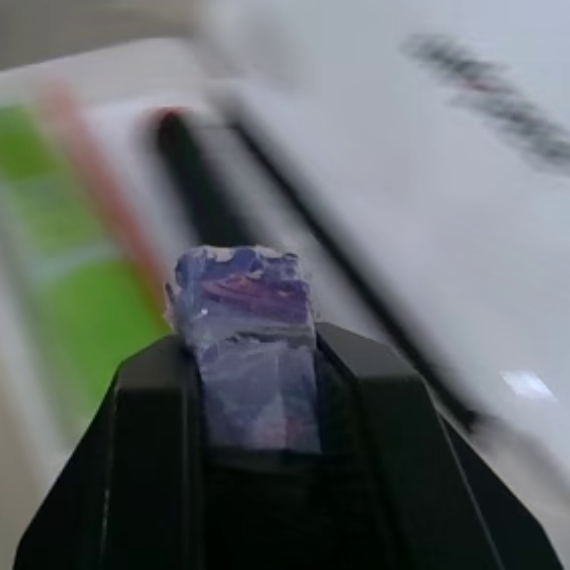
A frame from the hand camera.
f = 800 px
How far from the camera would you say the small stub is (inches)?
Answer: About 3.3 inches.
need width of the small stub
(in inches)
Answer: About 0.5 inches.
